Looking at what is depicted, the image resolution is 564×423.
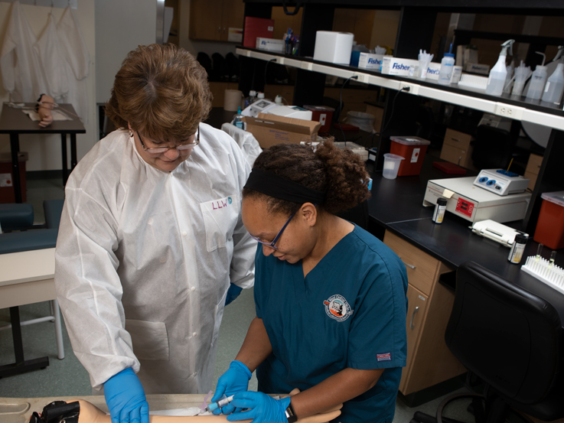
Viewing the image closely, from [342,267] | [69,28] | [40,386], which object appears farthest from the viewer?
[69,28]

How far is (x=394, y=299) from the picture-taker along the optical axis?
0.99 m

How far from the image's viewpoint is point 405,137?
112 inches

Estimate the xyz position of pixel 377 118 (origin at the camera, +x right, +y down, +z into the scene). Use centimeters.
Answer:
(130, -127, 590)

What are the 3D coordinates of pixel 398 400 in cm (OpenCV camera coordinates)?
(58, 94, 216)

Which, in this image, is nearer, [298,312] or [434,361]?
[298,312]

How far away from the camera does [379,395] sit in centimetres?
112

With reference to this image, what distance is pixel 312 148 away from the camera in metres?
1.05

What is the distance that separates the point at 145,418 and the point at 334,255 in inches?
22.6

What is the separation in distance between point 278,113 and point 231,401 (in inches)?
96.4

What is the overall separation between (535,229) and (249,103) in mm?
2607

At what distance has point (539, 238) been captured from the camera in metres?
2.02

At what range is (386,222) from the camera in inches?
82.5

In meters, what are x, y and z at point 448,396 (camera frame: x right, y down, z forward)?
(0.82, 0.91, 2.13)

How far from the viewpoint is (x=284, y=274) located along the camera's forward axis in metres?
1.13

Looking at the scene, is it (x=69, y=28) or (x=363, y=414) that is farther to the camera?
(x=69, y=28)

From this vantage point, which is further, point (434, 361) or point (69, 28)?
point (69, 28)

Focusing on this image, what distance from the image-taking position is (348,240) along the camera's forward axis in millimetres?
1041

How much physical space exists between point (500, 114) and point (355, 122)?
2.11 metres

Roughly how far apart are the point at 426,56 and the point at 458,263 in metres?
1.25

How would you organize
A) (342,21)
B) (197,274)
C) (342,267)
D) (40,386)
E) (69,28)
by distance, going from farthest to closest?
1. (342,21)
2. (69,28)
3. (40,386)
4. (197,274)
5. (342,267)

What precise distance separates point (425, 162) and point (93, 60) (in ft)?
10.9

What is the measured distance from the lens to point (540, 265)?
5.75ft
